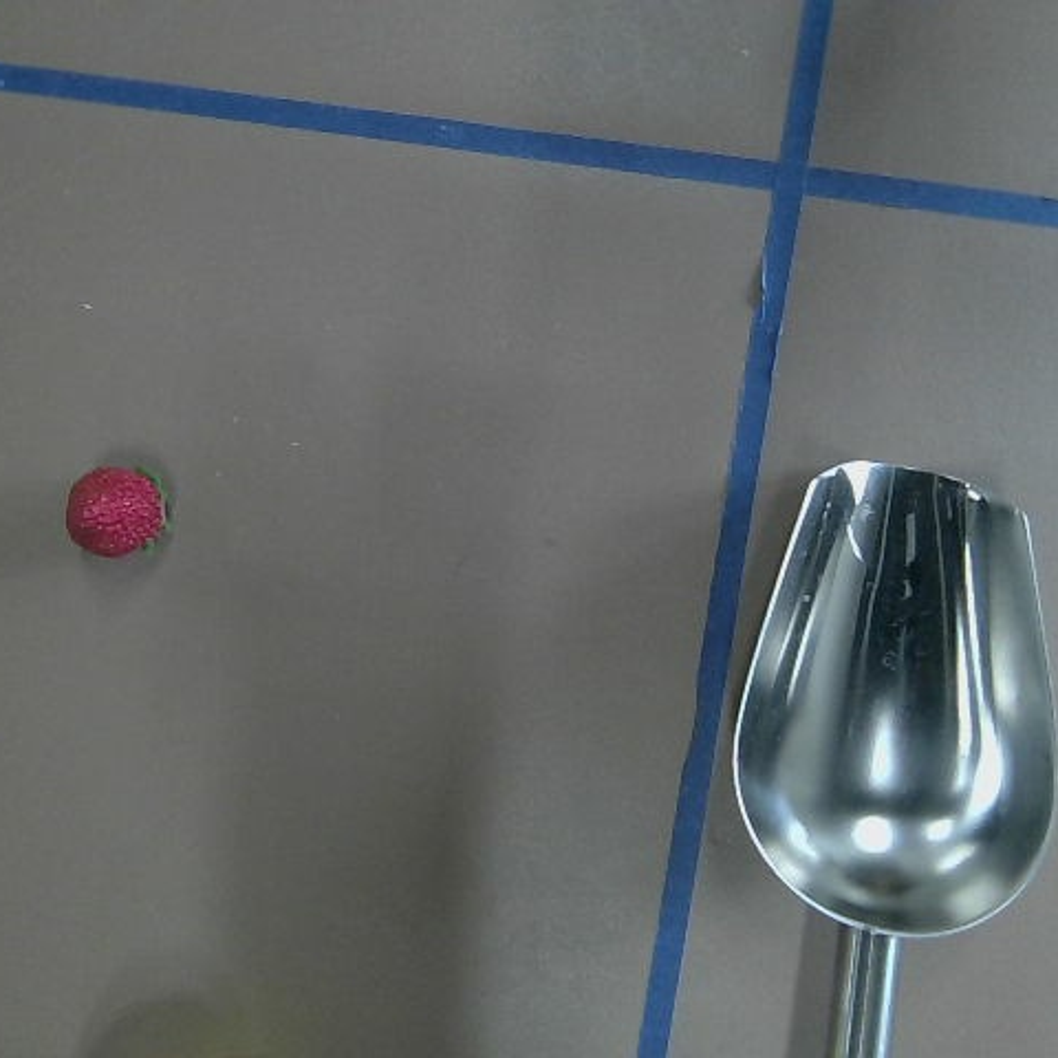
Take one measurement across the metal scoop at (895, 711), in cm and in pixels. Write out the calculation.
Real size ≈ 16.3 cm
Edges: (895, 468), (895, 968)
Size in the image = 968 - 468 = 500 px
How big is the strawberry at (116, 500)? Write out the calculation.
Real size ≈ 3.0 cm
Edges: (116, 468), (116, 556)
Size in the image = 556 - 468 = 88 px
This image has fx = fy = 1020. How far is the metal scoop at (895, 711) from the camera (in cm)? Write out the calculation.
Depth = focal length · real size / size in the image = 1020 · 16.3 / 500 = 33.3 cm
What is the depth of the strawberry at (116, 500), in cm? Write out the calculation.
Depth = focal length · real size / size in the image = 1020 · 3.0 / 88 = 34.8 cm
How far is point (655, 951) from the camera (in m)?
0.351
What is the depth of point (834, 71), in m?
0.352
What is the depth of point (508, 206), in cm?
35.8
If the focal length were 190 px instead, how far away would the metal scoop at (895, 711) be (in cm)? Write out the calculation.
Depth = focal length · real size / size in the image = 190 · 16.3 / 500 = 6.2 cm
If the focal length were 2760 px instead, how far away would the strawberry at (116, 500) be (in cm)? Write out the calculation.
Depth = focal length · real size / size in the image = 2760 · 3.0 / 88 = 94.1 cm
